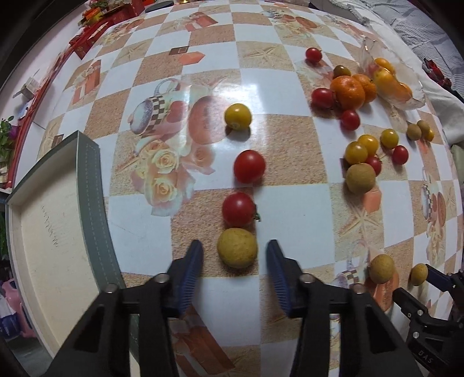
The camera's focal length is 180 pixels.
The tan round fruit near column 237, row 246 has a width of 26 mm.
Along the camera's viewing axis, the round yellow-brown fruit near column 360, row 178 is 113 mm out.
